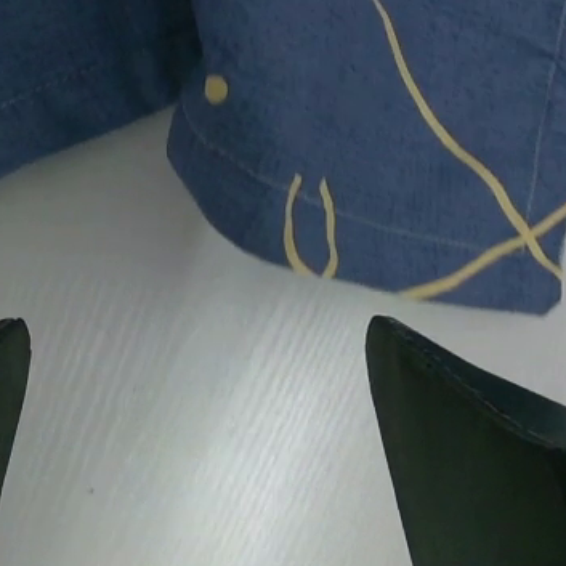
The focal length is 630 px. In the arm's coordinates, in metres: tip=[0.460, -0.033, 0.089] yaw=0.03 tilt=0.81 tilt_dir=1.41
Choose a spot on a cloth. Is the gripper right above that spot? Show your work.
Cloth: pixel (372, 40)
Where the gripper would land: (162, 296)
Offset right in the image ≈ 0.071 m
Offset up in the image ≈ 0.084 m
Image right, in the arm's axes = (cos(yaw), sin(yaw)) = (cos(0.03), sin(0.03)) = (1.000, 0.030)
Image up, in the arm's axes = (-sin(yaw), cos(yaw)) = (-0.030, 1.000)
Move = offset right · image right + offset up · image up = 0.071 · (1.000, 0.030) + 0.084 · (-0.030, 1.000) = (0.068, 0.086) m
New position = tip + move = (0.460, -0.033) + (0.068, 0.086) = (0.528, 0.053) m
Distance to move = √(0.068² + 0.086²) = 0.110 m
Lined up (within 0.02 m)? 0.110 ≥ 0.02, so no
